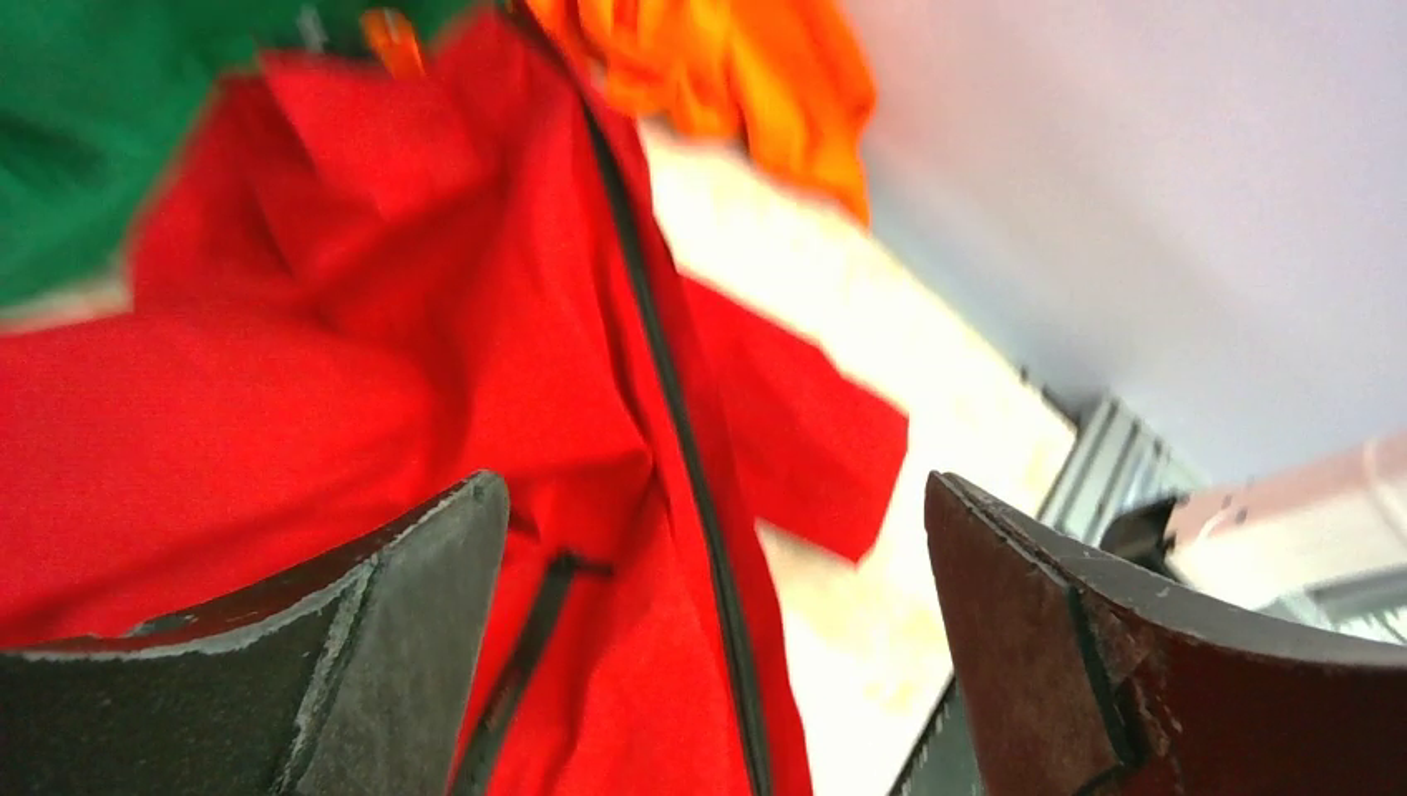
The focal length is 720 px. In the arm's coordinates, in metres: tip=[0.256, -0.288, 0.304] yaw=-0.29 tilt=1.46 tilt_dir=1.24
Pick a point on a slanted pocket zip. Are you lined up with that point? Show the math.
Slanted pocket zip: at (523, 647)
Going straight down, the gripper lands at: (541, 691)
Error right in the picture ~ -0.009 m
Error up in the picture ~ 0.020 m
Picture right, in the arm's axes = (cos(yaw), sin(yaw)) = (cos(-0.29), sin(-0.29)) = (0.958, -0.286)
Picture up, in the arm's axes = (-sin(yaw), cos(yaw)) = (0.286, 0.958)
Move = error right * picture right + error up * picture up = -0.009 * (0.958, -0.286) + 0.020 * (0.286, 0.958) = (-0.003, 0.022) m
Goal = tip + move = (0.256, -0.288) + (-0.003, 0.022) = (0.253, -0.266) m
Distance to move = sqrt((-0.003)**2 + 0.022**2) = 0.022 m
Lined up (within 0.02 m)? 0.022 >= 0.02, so no
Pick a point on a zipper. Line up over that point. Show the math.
Zipper: at (664, 365)
Going straight down, the gripper lands at: (541, 691)
Error right in the picture ~ 0.036 m
Error up in the picture ~ 0.159 m
Picture right, in the arm's axes = (cos(yaw), sin(yaw)) = (cos(-0.29), sin(-0.29)) = (0.958, -0.286)
Picture up, in the arm's axes = (-sin(yaw), cos(yaw)) = (0.286, 0.958)
Move = error right * picture right + error up * picture up = 0.036 * (0.958, -0.286) + 0.159 * (0.286, 0.958) = (0.080, 0.142) m
Goal = tip + move = (0.256, -0.288) + (0.080, 0.142) = (0.336, -0.146) m
Distance to move = sqrt(0.080**2 + 0.142**2) = 0.163 m
Lined up before moving (within 0.02 m)? 0.163 >= 0.02, so no
